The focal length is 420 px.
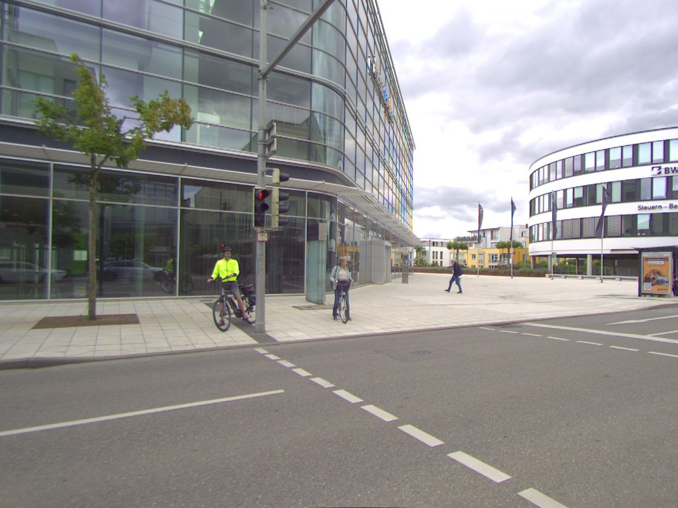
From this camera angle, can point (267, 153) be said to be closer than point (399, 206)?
Yes

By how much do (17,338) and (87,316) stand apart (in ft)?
8.00

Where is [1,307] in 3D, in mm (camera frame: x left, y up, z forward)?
(9019, -1389, 11739)

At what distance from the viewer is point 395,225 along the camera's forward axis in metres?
35.9

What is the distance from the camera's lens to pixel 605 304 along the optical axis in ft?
51.0

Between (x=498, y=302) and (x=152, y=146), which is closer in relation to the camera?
(x=152, y=146)

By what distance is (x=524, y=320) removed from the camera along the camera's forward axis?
1142cm

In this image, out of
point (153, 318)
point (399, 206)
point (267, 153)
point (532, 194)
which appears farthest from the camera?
point (532, 194)

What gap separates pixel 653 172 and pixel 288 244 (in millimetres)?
38497

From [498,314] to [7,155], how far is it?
15164mm

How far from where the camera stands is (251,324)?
9775 mm

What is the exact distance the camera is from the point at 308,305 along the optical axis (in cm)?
1337

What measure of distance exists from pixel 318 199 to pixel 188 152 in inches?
214

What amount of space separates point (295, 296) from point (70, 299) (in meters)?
7.07

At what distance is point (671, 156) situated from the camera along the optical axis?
4143cm

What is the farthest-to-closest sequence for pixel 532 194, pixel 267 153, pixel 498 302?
pixel 532 194 → pixel 498 302 → pixel 267 153

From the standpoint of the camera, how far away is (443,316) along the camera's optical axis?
11.9 metres

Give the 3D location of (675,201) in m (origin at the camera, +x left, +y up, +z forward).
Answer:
(-34.67, 5.25, 41.07)

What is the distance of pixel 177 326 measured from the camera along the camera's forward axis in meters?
9.61

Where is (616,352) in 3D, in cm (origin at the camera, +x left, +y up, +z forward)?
(-475, -162, 685)

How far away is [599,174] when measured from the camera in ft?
150

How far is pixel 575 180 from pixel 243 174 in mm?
46332

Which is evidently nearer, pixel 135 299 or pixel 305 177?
pixel 135 299
